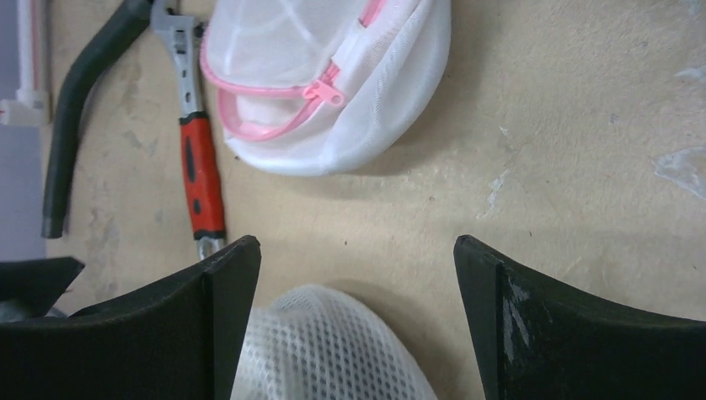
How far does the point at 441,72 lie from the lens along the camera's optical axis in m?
0.18

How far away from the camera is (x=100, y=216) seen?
18.05 inches

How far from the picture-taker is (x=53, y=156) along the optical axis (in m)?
0.47

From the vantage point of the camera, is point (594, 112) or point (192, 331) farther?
point (594, 112)

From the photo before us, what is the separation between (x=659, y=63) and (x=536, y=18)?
0.06 m

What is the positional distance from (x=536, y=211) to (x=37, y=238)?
0.74 m

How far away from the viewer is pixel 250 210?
29.7 centimetres

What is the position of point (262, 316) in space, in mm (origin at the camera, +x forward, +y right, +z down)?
(189, -47, 60)

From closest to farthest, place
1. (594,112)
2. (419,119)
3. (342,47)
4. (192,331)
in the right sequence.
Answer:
(192,331) → (594,112) → (342,47) → (419,119)

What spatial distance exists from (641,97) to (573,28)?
0.04 metres

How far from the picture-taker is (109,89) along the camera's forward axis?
42.1cm

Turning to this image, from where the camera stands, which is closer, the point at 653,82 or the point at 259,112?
the point at 653,82

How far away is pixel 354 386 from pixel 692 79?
7.70 inches

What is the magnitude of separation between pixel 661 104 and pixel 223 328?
18.9cm

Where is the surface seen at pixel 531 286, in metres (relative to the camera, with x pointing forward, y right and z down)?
(0.090, 0.045, 0.022)

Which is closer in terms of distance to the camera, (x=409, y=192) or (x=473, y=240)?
(x=473, y=240)

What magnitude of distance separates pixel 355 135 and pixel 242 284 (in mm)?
90

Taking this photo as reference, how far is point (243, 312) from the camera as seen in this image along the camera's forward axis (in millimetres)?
130

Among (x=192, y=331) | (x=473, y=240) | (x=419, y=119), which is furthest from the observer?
(x=419, y=119)

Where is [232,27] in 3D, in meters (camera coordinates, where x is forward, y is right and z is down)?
(0.226, -0.074, -0.106)

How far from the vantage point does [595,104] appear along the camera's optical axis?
0.530 ft

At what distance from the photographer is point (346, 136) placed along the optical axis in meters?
0.18

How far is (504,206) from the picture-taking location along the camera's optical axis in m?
0.19
